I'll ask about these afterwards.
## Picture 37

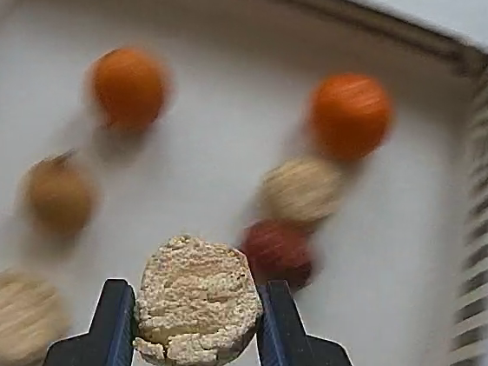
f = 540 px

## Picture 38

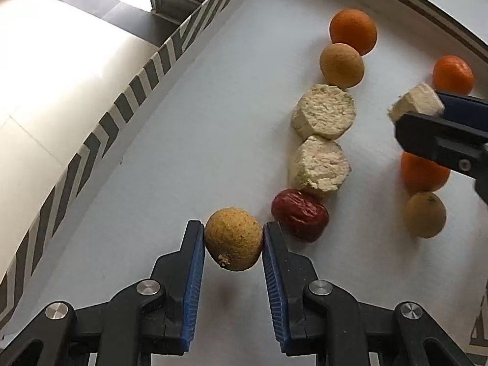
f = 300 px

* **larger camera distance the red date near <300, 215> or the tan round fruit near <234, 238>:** The red date.
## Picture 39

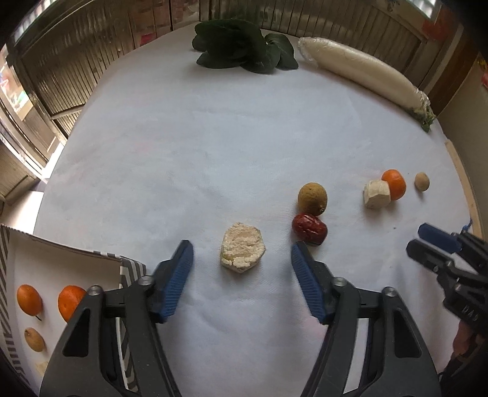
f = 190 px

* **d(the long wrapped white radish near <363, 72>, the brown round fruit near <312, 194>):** 285 mm.
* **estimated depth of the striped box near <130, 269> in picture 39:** 91 mm.
